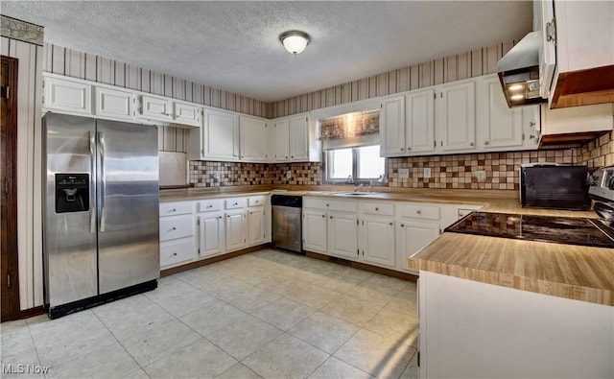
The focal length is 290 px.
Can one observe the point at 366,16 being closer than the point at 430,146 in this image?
Yes

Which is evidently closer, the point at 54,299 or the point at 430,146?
the point at 54,299

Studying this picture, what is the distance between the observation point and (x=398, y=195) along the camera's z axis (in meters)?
3.45

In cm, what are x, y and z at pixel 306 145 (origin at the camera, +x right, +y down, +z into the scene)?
(-1, -67, 438)

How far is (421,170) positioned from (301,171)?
6.40ft

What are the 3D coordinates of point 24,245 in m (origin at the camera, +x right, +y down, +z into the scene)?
(-2.36, 0.46, 2.39)

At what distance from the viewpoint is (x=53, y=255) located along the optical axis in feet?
7.68

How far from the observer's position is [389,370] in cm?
164

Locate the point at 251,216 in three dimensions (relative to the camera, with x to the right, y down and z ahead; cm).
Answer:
(-79, 38, 411)

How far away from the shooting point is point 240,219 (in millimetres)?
3941

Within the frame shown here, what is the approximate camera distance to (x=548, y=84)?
1089mm

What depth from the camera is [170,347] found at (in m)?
1.89

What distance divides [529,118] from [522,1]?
3.30 feet

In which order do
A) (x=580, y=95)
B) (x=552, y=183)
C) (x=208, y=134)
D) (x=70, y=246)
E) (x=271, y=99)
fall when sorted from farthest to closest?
(x=271, y=99) > (x=208, y=134) > (x=70, y=246) > (x=552, y=183) > (x=580, y=95)

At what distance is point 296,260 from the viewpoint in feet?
12.5

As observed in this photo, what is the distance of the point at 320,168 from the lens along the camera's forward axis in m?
4.51

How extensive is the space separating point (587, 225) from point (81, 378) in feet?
9.07

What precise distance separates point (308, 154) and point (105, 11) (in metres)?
2.80

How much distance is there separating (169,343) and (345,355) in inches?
46.5

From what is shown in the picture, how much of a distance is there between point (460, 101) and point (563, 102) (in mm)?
1854

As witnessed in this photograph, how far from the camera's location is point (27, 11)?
2240 millimetres

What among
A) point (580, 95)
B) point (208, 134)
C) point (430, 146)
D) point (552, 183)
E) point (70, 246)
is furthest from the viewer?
point (208, 134)

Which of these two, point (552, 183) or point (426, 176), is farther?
point (426, 176)
